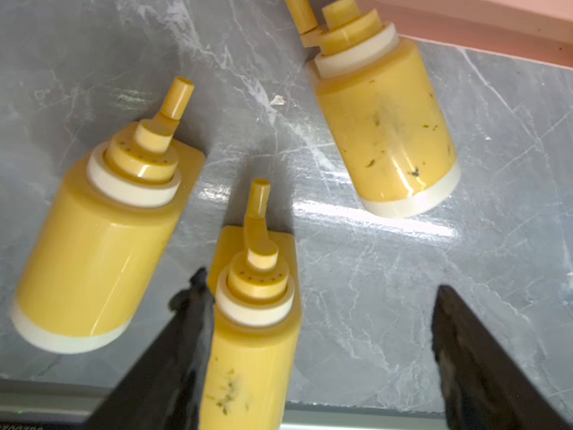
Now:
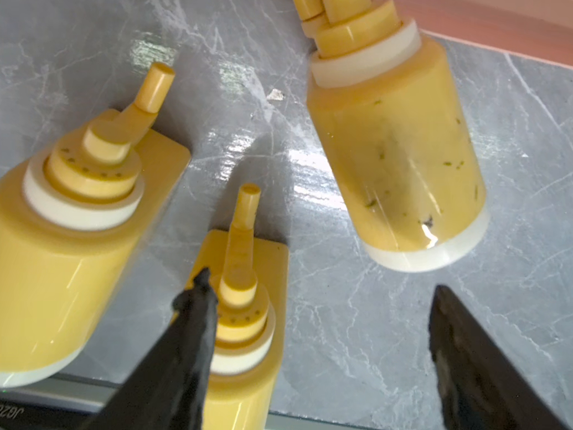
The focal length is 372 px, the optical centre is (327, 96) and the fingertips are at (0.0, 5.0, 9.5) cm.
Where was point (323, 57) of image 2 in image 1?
[325, 55]
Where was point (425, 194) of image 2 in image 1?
[411, 150]
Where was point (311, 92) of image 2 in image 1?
[317, 83]
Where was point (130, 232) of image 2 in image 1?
[172, 211]
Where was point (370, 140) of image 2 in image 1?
[367, 111]
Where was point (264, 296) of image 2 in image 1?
[284, 264]
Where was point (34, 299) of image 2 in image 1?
[100, 266]
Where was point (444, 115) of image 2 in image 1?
[421, 90]
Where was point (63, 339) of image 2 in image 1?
[119, 309]
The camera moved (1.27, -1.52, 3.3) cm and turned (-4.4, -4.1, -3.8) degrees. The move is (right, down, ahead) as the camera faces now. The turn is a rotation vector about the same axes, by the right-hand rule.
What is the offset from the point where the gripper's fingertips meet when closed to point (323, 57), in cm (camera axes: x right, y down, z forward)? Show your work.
In image 1: (325, 55)
Lens distortion: small
With the camera's turn undone = (325, 55) rotated by (4.4, 4.1, 3.8) degrees = (356, 26)
Shift in x = 356 − 323 = 33 px
Pixels from centre = 356 − 327 = 29 px
Depth = (focal length × move right − pixels from centre × move ahead) ÷ shift = (372 × 1.27 − 29 × 3.3) ÷ 33 = (472.44 − 95.7) ÷ 33 = 376.74 ÷ 33 = 11.4 cm
Right of the camera = (x − centre x) × depth ÷ focal length = (323 − 327) × 11.4 ÷ 372 = -0.1 cm
Down from the camera = (y − centre y) × depth ÷ focal length = (57 − 96) × 11.4 ÷ 372 = -1.2 cm
Offset = (right, down, depth) − fingertips = (-0.1, -1.2, 11.4) − (0.0, 5.0, 9.5) = (-0.1, -6.2, 1.9) cm
If I closed now, would that point be between the fingertips? no
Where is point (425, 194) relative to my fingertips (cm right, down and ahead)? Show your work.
In image 1: (411, 150)
Lens distortion: small
With the camera's turn undone = (411, 150) rotated by (4.4, 4.1, 3.8) degrees = (436, 128)
Shift in y = 128 − 194 = -66 px
Pixels from centre = 128 − 96 = 32 px
Depth = (focal length × move down − pixels from centre × move ahead) ÷ shift = (372 × (-1.52) − 32 × 3.3) ÷ (-66) = (-565.44 − 105.6) ÷ (-66) = -671.04 ÷ (-66) = 10.2 cm
Right of the camera ≈ 2.7 cm
Down from the camera ≈ 2.5 cm
Offset = (right, down, depth) − fingertips = (2.7, 2.5, 10.2) − (0.0, 5.0, 9.5) = (2.7, -2.5, 0.7) cm
If I closed now, would that point be between the fingertips? no
